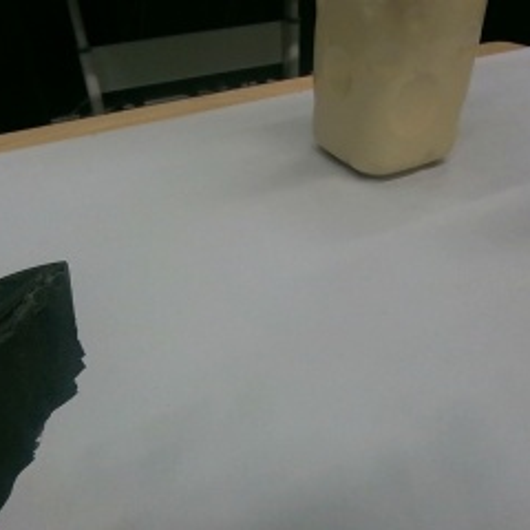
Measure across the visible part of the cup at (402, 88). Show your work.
Actual size ≈ 9.8 cm
Endpoints: (314, 88), (467, 88)
Size in pixels = 467 - 314 = 153 px
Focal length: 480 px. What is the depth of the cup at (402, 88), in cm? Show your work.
Distance from the camera = focal length · actual size / size in pixels = 480 · 9.8 / 153 = 30.7 cm
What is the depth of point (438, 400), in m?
0.187
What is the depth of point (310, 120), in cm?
41.4
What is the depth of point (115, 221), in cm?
29.3
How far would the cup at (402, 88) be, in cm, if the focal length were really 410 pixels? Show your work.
Distance from the camera = focal length · actual size / size in pixels = 410 · 9.8 / 153 = 26.3 cm
